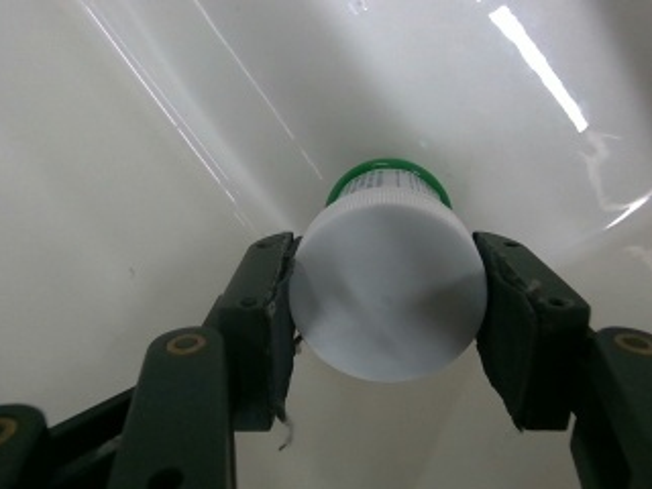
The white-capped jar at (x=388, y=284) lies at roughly 7.9 centimetres from the camera.
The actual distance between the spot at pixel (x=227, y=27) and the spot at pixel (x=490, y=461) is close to 14.8 centimetres.
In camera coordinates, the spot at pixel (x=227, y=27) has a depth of 14.3 centimetres.
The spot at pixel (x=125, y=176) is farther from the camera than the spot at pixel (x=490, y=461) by 2.5 centimetres.
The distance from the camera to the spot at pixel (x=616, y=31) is 12.3 centimetres.
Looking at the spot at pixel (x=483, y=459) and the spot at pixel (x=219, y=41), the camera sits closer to the spot at pixel (x=483, y=459).
